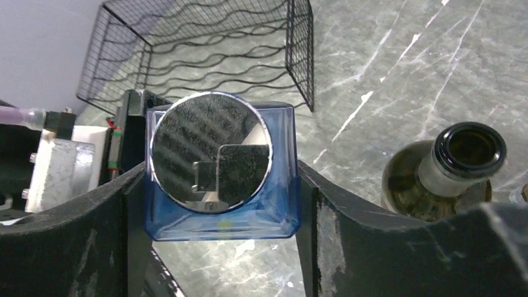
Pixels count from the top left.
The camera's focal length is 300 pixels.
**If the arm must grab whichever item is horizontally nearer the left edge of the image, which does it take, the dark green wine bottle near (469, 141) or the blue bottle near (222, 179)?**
The blue bottle

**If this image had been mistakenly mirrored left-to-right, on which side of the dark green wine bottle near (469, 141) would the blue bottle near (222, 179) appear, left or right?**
Right

